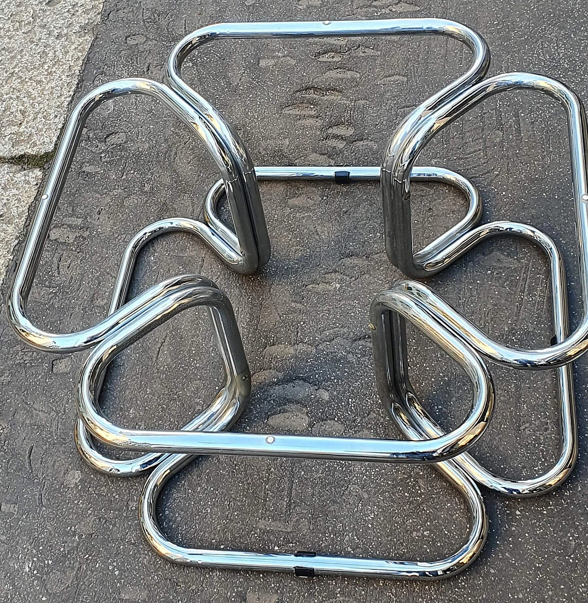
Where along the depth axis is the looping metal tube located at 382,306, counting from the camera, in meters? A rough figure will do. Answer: The depth is 1.2 meters.
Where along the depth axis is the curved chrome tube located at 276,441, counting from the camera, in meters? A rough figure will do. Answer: The depth is 1.1 meters.
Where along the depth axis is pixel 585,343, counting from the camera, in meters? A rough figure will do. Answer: The depth is 1.1 meters.
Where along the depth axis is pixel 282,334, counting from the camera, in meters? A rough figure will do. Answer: The depth is 1.5 meters.
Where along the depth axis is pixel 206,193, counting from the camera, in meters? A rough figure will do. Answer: The depth is 1.7 meters.
